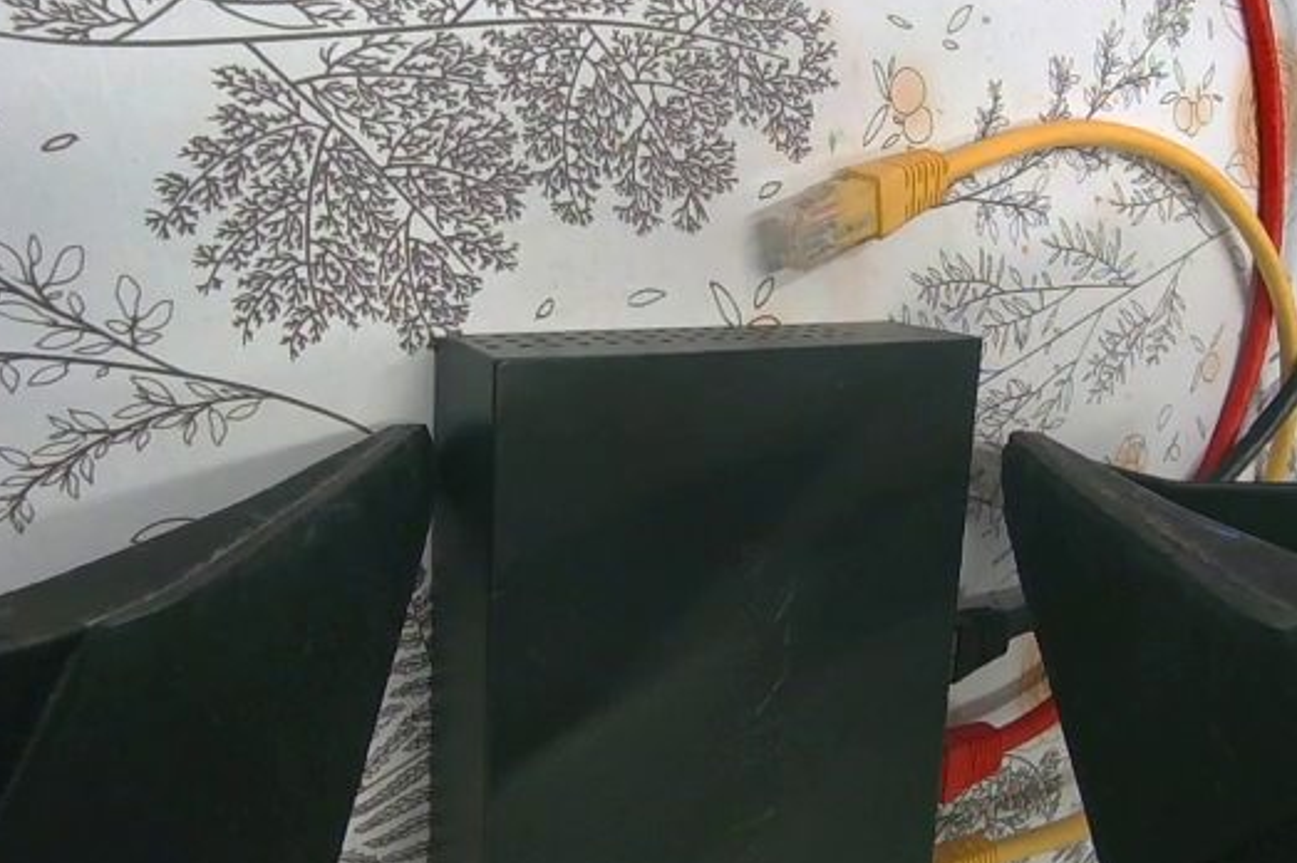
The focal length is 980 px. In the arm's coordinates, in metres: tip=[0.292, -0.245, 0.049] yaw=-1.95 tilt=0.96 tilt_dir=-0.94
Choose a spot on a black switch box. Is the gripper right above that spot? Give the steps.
Black switch box: pixel (703, 524)
Where the gripper would land: (699, 446)
Gap right in the image ≈ 0.001 m
Gap up in the image ≈ -0.013 m
Image right, in the arm's axes = (cos(yaw), sin(yaw)) = (cos(-1.95), sin(-1.95)) = (-0.370, -0.929)
Image up, in the arm's axes = (-sin(yaw), cos(yaw)) = (0.929, -0.370)
Move = gap right * image right + gap up * image up = 0.001 * (-0.370, -0.929) + (-0.013) * (0.929, -0.370) = (-0.012, 0.004) m
Goal = tip + move = (0.292, -0.245) + (-0.012, 0.004) = (0.280, -0.241) m
Length of the move = sqrt((-0.012)^2 + 0.004^2) = 0.013 m
Lined up (within 0.02 m)? 0.013 < 0.02, so yes
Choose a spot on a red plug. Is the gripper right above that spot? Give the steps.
Red plug: pixel (973, 747)
Where the gripper would land: (699, 446)
Gap right in the image ≈ 0.085 m
Gap up in the image ≈ -0.083 m
Image right, in the arm's axes = (cos(yaw), sin(yaw)) = (cos(-1.95), sin(-1.95)) = (-0.370, -0.929)
Image up, in the arm's axes = (-sin(yaw), cos(yaw)) = (0.929, -0.370)
Move = gap right * image right + gap up * image up = 0.085 * (-0.370, -0.929) + (-0.083) * (0.929, -0.370) = (-0.109, -0.048) m
Goal = tip + move = (0.292, -0.245) + (-0.109, -0.048) = (0.183, -0.293) m
Length of the move = sqrt((-0.109)^2 + (-0.048)^2) = 0.119 m
Lined up (within 0.02 m)? 0.119 >= 0.02, so no
